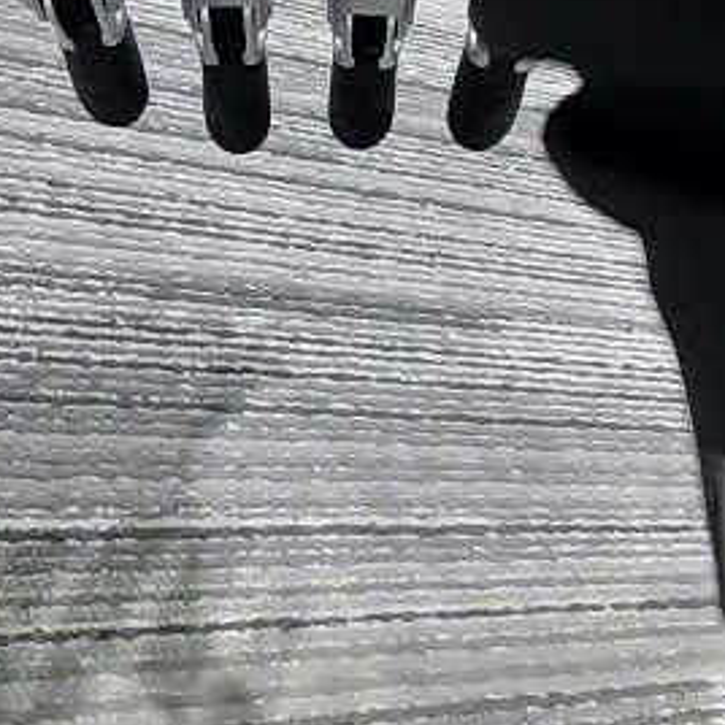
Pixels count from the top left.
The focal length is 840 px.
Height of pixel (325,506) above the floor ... 0.0 cm
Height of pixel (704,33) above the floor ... 21.5 cm
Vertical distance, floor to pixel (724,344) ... 20.0 cm
